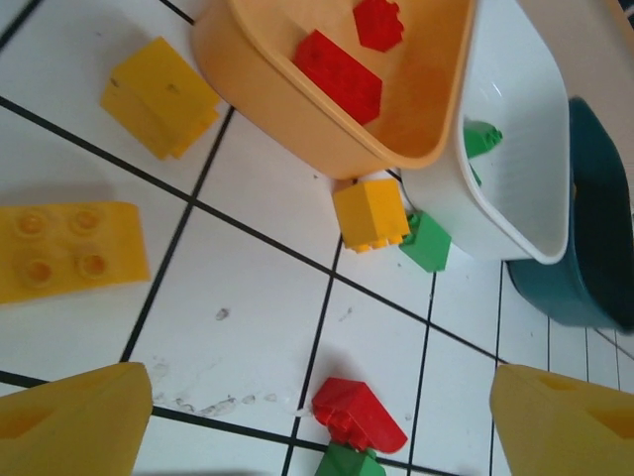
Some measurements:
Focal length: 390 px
Report the depth value at the orange rounded plastic bin at (x=260, y=90). Report lengths in cm. 20.1
Report the depth value at the spot at pixel (x=603, y=224). Report lengths in cm. 47.4
Report the depth value at the white rounded plastic bin at (x=525, y=129). Report lengths in cm. 41.8
